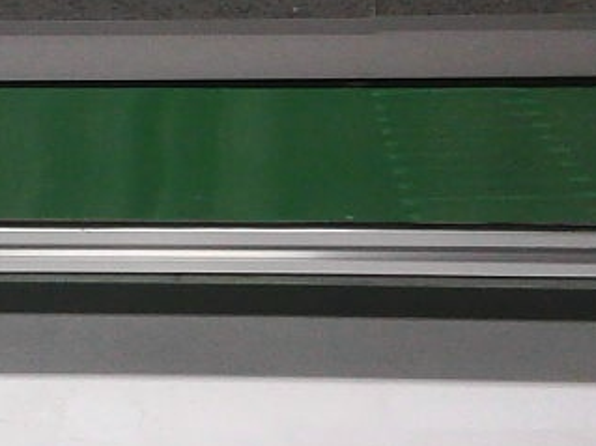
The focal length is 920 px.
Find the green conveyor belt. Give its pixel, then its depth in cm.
(591, 155), 40.4 cm
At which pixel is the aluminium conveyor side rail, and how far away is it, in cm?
(107, 252), 36.7 cm
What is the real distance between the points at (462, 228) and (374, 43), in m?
0.348
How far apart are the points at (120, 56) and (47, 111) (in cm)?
23.9
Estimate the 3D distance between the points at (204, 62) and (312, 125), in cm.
26.8
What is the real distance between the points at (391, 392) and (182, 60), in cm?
38.6
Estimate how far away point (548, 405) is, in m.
0.356
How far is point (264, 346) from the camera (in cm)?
39.7
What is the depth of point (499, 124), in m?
0.439
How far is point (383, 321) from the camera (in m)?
0.410
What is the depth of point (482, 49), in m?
0.678
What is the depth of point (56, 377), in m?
0.379
